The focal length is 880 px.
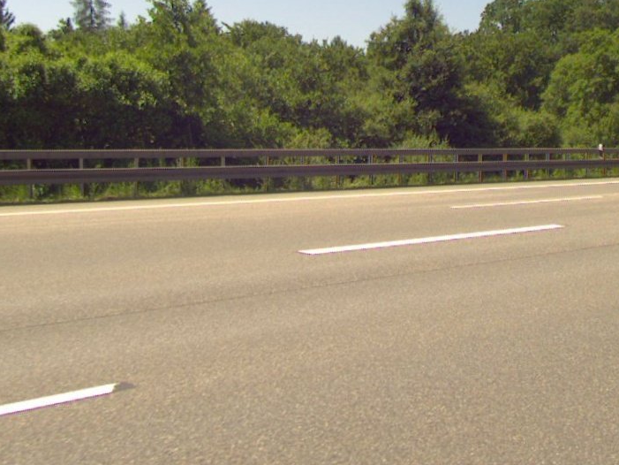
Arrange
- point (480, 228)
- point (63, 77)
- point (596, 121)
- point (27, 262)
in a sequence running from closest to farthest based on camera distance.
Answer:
point (27, 262)
point (480, 228)
point (63, 77)
point (596, 121)

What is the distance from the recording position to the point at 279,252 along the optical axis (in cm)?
1125

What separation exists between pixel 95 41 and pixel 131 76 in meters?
6.37

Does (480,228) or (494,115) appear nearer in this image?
(480,228)

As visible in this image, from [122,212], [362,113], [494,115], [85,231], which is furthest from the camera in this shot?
[494,115]

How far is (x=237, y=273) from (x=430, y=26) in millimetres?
29951

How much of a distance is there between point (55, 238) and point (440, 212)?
7759 millimetres

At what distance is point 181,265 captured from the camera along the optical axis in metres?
10.0

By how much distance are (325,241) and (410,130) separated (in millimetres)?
23744

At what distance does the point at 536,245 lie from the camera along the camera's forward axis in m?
12.2

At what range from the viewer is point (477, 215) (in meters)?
16.6

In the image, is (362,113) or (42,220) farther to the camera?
(362,113)

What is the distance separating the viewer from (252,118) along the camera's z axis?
29.8 m

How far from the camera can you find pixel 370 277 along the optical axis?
30.7 feet

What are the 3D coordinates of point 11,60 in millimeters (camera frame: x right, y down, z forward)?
(-8129, -4487, 23470)

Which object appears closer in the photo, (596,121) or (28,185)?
(28,185)

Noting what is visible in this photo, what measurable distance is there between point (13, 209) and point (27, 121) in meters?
7.19

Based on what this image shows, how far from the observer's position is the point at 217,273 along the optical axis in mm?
9548

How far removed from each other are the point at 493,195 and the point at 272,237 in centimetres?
1044

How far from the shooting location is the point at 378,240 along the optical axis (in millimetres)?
12556

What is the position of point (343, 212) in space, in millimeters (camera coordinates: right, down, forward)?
(664, -377, 16925)

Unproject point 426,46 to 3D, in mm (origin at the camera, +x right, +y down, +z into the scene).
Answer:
(4989, -7653, 36932)

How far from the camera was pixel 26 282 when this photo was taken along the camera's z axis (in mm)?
8804
